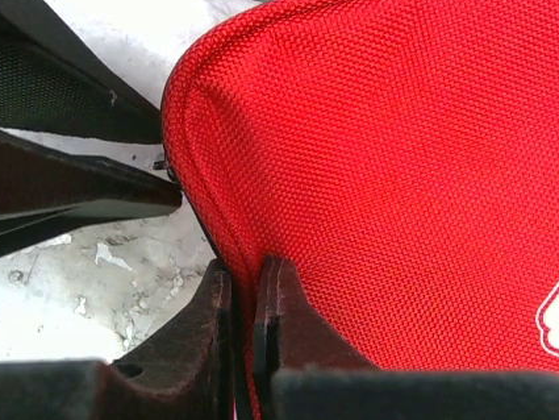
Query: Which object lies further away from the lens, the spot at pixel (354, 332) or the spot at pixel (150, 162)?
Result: The spot at pixel (150, 162).
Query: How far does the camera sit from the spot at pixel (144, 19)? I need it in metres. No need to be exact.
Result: 0.21m.
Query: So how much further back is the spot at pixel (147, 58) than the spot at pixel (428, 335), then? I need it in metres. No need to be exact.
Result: 0.06m.
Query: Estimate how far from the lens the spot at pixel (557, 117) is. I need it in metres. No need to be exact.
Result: 0.15m.
